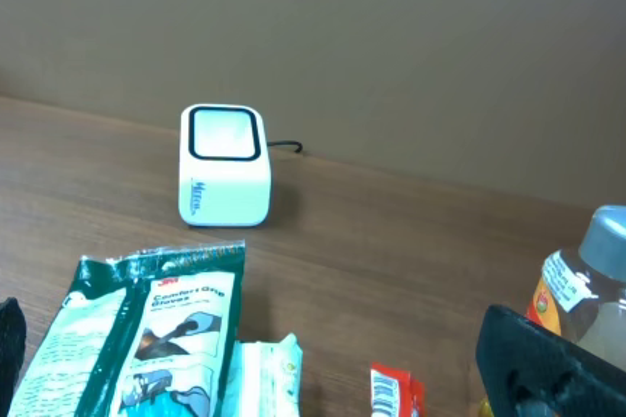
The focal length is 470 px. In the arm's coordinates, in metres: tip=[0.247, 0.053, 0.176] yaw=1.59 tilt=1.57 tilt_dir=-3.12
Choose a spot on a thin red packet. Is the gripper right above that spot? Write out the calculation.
Thin red packet: at (396, 387)
Spot straight below the gripper: below the image
Error right in the image ≈ 0.093 m
Error up in the image ≈ 0.110 m
Image right, in the arm's axes = (cos(yaw), sin(yaw)) = (cos(1.59), sin(1.59)) = (-0.019, 1.000)
Image up, in the arm's axes = (-sin(yaw), cos(yaw)) = (-1.000, -0.019)
Move = error right × image right + error up × image up = 0.093 × (-0.019, 1.000) + 0.110 × (-1.000, -0.019) = (-0.112, 0.091) m
Goal = tip + move = (0.247, 0.053) + (-0.112, 0.091) = (0.135, 0.144) m
Length of the move = √((-0.112)² + 0.091²) = 0.144 m
Lined up (within 0.02 m)? 0.144 ≥ 0.02, so no
